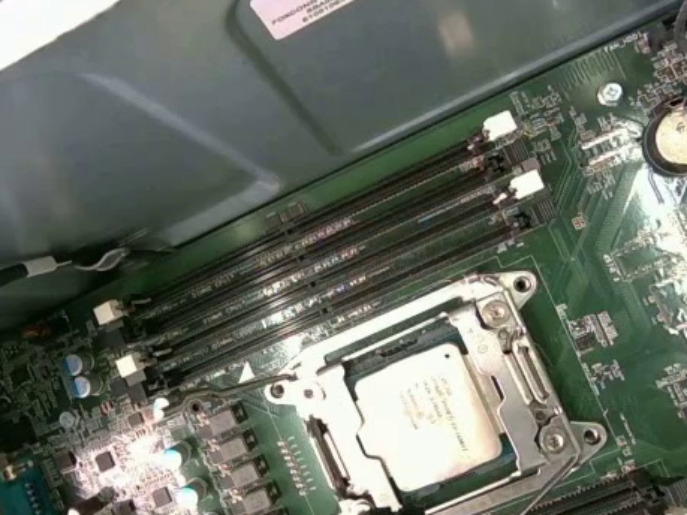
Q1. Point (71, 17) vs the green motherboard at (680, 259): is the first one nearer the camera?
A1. Yes

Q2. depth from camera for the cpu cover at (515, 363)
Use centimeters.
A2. The camera is 19 cm from the cpu cover at (515, 363).

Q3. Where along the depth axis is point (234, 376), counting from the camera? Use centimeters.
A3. About 22 cm from the camera.

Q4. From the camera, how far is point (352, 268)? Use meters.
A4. Around 0.21 m.

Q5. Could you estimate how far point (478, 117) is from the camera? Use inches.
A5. I'd estimate 8 in.

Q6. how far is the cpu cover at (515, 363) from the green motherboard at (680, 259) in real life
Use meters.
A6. Roughly 0.06 m in a straight line.

